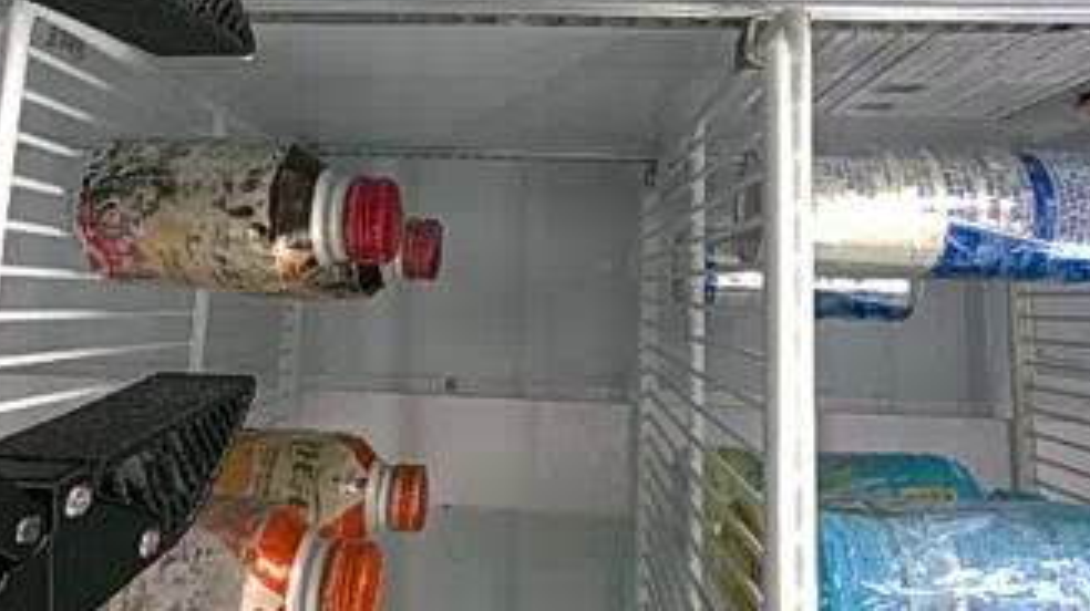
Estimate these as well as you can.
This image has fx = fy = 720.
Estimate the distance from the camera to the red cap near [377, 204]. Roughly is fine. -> 0.30 m
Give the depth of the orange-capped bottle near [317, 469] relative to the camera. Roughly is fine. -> 0.40 m
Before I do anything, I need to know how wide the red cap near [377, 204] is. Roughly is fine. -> 0.02 m
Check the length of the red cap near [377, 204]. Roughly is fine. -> 0.04 m
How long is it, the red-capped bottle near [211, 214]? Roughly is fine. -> 0.14 m
